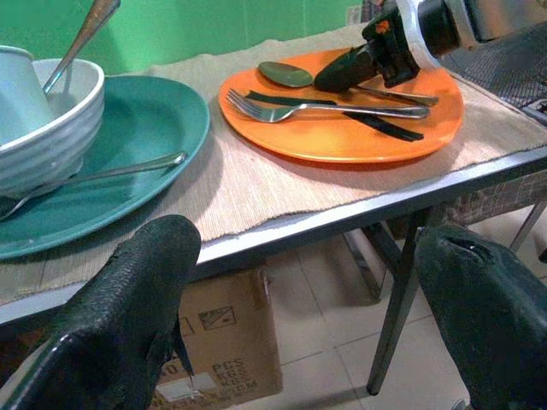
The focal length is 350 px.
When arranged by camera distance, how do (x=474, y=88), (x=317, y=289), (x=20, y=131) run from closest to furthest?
(x=20, y=131)
(x=474, y=88)
(x=317, y=289)

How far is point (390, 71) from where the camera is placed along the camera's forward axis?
286mm

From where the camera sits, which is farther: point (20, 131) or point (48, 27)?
point (48, 27)

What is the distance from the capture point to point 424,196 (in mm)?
242

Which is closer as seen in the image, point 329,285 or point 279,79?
point 279,79

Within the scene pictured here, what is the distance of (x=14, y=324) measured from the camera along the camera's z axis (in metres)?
0.197

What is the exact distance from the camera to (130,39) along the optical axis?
410 millimetres

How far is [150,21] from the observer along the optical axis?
40.3 cm

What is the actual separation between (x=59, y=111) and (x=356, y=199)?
9.56 inches

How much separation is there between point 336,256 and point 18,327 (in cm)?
83.3

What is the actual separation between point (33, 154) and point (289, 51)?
33.3 cm

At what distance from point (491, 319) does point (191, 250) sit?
2.87 inches

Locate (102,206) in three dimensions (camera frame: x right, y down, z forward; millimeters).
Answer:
(-118, -1, 235)

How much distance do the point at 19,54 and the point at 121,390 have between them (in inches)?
9.29

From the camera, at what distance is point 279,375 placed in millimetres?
757

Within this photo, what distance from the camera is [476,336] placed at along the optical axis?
0.235 feet

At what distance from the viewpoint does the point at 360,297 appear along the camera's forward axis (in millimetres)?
892

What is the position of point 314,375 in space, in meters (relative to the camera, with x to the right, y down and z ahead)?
(0.088, 0.387, 0.799)

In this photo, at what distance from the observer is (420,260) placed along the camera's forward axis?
97mm

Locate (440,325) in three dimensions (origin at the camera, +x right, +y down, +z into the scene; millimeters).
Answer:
(41, 30, 87)

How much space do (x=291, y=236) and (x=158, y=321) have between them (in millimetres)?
155

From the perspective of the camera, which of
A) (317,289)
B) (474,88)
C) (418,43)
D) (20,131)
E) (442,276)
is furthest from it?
(317,289)

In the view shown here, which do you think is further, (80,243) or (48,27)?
(48,27)
